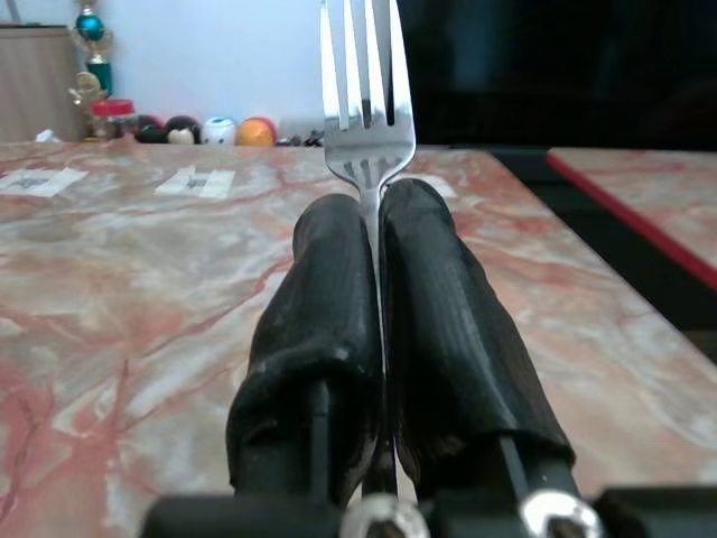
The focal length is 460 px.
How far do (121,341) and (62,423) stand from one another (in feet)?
0.244

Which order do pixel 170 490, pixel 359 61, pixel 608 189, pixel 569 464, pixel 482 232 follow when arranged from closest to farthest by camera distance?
pixel 569 464 → pixel 359 61 → pixel 170 490 → pixel 482 232 → pixel 608 189

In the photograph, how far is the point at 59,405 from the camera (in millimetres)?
269

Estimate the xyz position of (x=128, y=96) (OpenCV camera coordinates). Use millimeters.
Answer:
(-667, -496, 1322)

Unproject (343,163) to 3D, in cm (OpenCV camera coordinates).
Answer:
(-0.3, -2.5, 11.2)

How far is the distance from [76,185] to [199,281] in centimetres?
34.2

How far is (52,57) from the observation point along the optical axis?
3.823ft

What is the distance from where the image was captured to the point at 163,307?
1.184 ft

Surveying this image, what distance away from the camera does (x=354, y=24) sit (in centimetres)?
12.2

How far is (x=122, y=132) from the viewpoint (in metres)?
1.203

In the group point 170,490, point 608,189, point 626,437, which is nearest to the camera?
point 170,490

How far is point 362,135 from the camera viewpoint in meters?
0.114

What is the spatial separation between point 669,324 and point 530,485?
1.245 feet

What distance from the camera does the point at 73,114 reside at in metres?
1.235

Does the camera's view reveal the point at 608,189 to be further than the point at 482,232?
Yes

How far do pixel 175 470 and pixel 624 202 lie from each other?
1.945 feet

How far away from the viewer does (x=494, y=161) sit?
0.782m

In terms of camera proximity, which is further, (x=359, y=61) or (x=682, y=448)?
(x=682, y=448)

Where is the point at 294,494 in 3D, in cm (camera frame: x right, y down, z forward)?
(-0.9, 3.3, 6.4)

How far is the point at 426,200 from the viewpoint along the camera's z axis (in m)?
0.093

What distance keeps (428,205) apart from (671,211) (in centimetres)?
60.5

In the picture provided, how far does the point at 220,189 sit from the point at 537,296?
16.84 inches

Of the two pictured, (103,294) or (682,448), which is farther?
(103,294)
